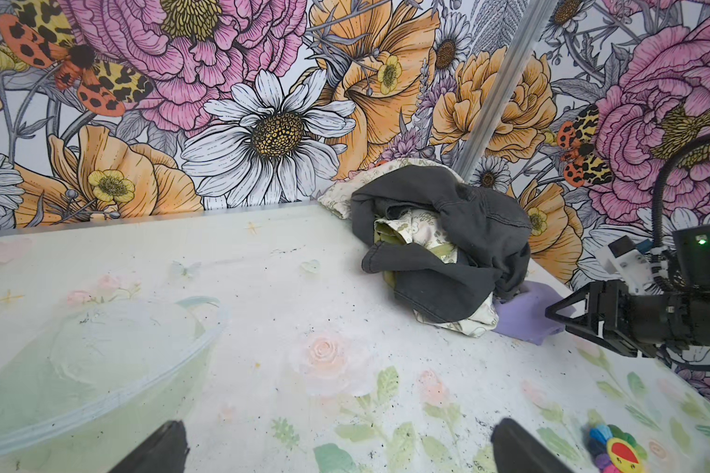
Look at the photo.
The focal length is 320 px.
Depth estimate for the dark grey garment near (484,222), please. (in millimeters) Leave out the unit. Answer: 531
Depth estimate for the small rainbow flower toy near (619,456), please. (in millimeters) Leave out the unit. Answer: 388
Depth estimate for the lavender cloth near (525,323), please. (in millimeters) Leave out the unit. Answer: 514
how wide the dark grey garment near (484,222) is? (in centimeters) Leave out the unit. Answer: 32.9
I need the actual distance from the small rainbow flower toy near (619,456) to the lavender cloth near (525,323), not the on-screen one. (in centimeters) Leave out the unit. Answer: 18.4
